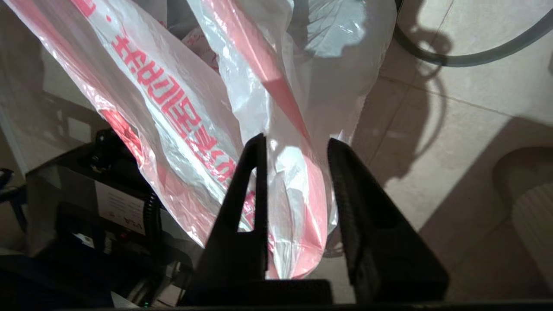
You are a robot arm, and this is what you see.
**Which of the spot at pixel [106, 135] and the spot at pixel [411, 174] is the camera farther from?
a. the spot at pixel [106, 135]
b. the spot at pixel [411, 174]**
b

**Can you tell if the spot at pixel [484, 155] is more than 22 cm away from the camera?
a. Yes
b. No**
a

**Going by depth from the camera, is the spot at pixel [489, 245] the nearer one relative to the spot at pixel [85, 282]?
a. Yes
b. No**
b

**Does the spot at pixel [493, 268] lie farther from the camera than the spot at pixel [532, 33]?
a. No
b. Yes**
b

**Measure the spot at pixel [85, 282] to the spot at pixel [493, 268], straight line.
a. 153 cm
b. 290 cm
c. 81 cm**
c

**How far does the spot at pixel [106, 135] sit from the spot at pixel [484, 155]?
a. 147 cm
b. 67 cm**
b

